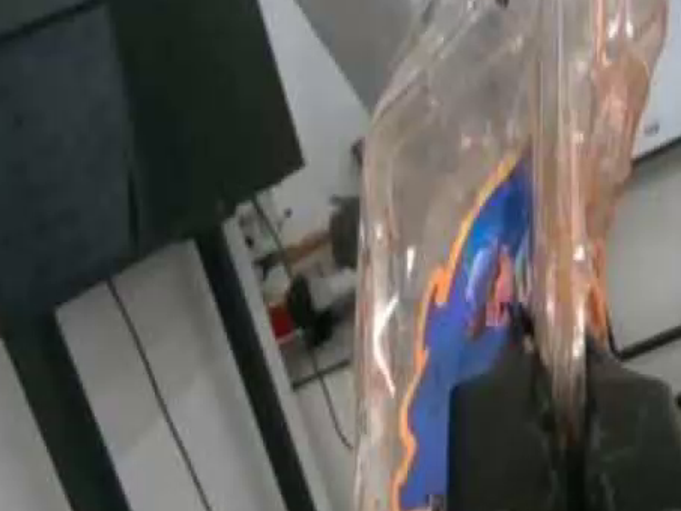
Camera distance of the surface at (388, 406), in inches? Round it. Approx. 6 inches.
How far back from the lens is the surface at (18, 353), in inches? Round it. Approx. 33 inches.
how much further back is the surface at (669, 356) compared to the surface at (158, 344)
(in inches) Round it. Approx. 59 inches.
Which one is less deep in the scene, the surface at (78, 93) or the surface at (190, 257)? The surface at (78, 93).
